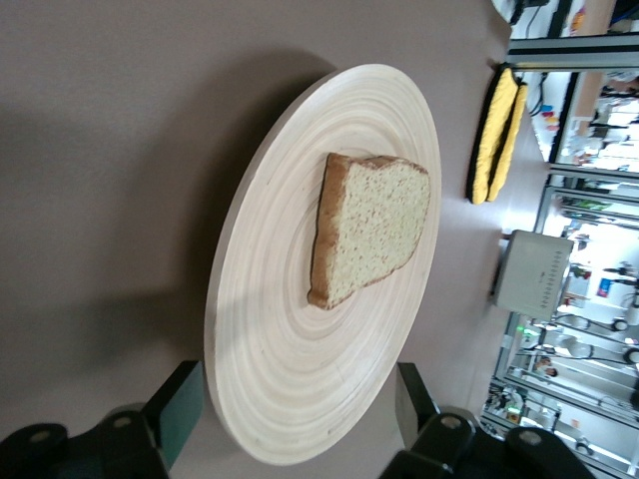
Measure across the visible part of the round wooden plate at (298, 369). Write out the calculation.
Actual span ≈ 27.8 cm
Edges: (262, 461), (382, 65)
Apparent span = sqrt((382 - 262)^2 + (461 - 65)^2) = 414 px
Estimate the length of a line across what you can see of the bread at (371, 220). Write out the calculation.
Actual span ≈ 11.1 cm
Edges: (363, 286), (379, 156)
Apparent span = sqrt((379 - 363)^2 + (286 - 156)^2) = 131 px
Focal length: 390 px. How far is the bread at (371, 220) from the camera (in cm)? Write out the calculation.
Distance = focal length * actual span / apparent span = 390 * 11.1 / 131 = 33.0 cm
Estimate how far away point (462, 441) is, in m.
0.101
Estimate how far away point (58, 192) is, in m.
0.159
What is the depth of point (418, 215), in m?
0.378
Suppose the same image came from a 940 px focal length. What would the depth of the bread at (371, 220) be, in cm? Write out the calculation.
Distance = focal length * actual span / apparent span = 940 * 11.1 / 131 = 79.6 cm
